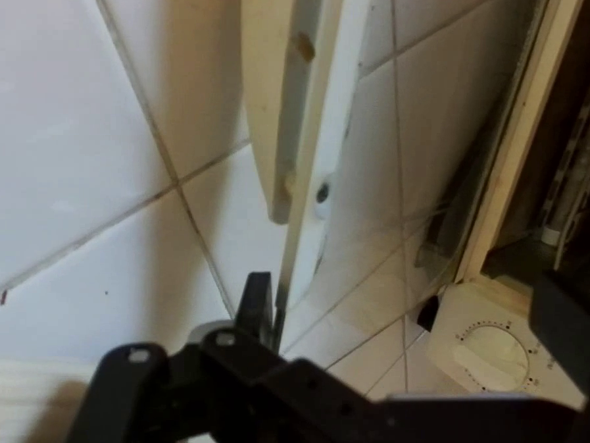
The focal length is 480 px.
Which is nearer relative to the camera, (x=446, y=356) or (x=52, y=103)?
(x=52, y=103)

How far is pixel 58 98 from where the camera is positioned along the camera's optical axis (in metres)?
0.12

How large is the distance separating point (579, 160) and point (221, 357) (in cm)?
31.1

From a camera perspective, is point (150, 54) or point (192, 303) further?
point (192, 303)

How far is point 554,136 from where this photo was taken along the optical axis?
302 millimetres

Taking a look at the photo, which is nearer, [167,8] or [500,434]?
[500,434]

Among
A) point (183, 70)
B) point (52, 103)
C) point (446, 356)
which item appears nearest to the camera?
point (52, 103)

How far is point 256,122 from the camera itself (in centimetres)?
14.0

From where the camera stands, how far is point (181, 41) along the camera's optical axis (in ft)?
0.46

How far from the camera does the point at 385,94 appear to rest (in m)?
0.21

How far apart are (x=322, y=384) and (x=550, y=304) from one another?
0.299 feet

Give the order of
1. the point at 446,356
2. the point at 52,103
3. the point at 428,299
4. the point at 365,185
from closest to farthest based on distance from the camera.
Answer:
the point at 52,103 < the point at 365,185 < the point at 446,356 < the point at 428,299

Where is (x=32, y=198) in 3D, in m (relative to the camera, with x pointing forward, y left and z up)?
(0.129, 0.069, 0.006)

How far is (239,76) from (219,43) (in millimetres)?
13

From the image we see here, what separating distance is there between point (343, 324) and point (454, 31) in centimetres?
16.3

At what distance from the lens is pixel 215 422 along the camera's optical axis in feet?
0.38

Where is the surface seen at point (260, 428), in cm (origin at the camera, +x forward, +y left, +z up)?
(9.7, 0.7, -4.2)

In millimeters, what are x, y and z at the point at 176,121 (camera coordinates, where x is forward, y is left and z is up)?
(149, 36, 31)

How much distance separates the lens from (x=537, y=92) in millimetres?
252

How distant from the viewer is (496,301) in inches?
11.03

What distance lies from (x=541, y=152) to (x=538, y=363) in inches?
4.97

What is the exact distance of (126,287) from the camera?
0.16 meters

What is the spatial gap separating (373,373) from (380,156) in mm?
171
